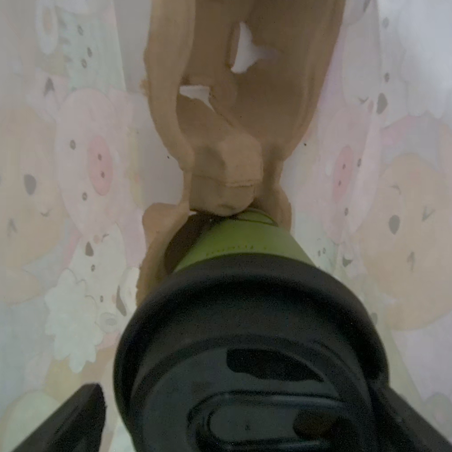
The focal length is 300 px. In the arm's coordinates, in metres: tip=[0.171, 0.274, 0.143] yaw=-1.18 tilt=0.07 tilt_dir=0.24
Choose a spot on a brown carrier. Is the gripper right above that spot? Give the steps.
Brown carrier: at (247, 105)
Spot straight below the gripper: (231, 399)
Gap right in the image ≈ 0.010 m
Gap up in the image ≈ 0.078 m
Image right, in the arm's axes = (cos(yaw), sin(yaw)) = (cos(-1.18), sin(-1.18)) = (0.381, -0.925)
Image up, in the arm's axes = (-sin(yaw), cos(yaw)) = (0.925, 0.381)
Move = gap right × image right + gap up × image up = 0.010 × (0.381, -0.925) + 0.078 × (0.925, 0.381) = (0.076, 0.020) m
Goal = tip + move = (0.171, 0.274) + (0.076, 0.020) = (0.247, 0.294) m
Length of the move = √(0.076² + 0.020²) = 0.079 m
Lined up (within 0.02 m)? 0.079 ≥ 0.02, so no
